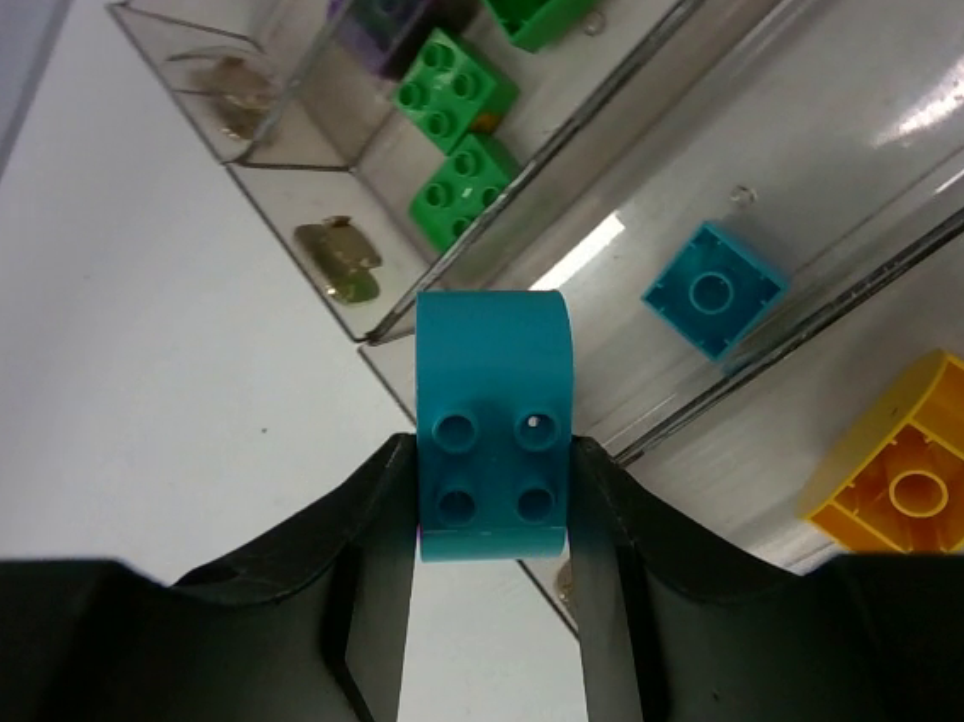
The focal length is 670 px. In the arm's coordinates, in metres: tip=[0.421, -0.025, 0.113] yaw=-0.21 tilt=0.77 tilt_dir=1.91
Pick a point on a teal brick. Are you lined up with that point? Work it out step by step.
Teal brick: pixel (492, 403)
Where the gripper would land if lowered vertically: (492, 451)
Offset right in the picture ≈ 0.006 m
Offset up in the picture ≈ 0.015 m
Picture right, in the arm's axes = (cos(yaw), sin(yaw)) = (cos(-0.21), sin(-0.21)) = (0.978, -0.208)
Picture up, in the arm's axes = (-sin(yaw), cos(yaw)) = (0.208, 0.978)
Move = offset right · picture right + offset up · picture up = 0.006 · (0.978, -0.208) + 0.015 · (0.208, 0.978) = (0.009, 0.013) m
Goal = tip + move = (0.421, -0.025) + (0.009, 0.013) = (0.430, -0.012) m
Length of the move = √(0.009² + 0.013²) = 0.016 m
Lined up (within 0.02 m)? 0.016 < 0.02, so yes
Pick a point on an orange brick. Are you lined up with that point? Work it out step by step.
Orange brick: pixel (915, 479)
Where the gripper would land if lowered vertically: (492, 451)
Offset right in the picture ≈ 0.088 m
Offset up in the picture ≈ -0.018 m
Picture right, in the arm's axes = (cos(yaw), sin(yaw)) = (cos(-0.21), sin(-0.21)) = (0.978, -0.208)
Picture up, in the arm's axes = (-sin(yaw), cos(yaw)) = (0.208, 0.978)
Move = offset right · picture right + offset up · picture up = 0.088 · (0.978, -0.208) + (-0.018) · (0.208, 0.978) = (0.082, -0.036) m
Goal = tip + move = (0.421, -0.025) + (0.082, -0.036) = (0.503, -0.061) m
Length of the move = √(0.082² + (-0.036)²) = 0.090 m
Lined up (within 0.02 m)? 0.090 ≥ 0.02, so no
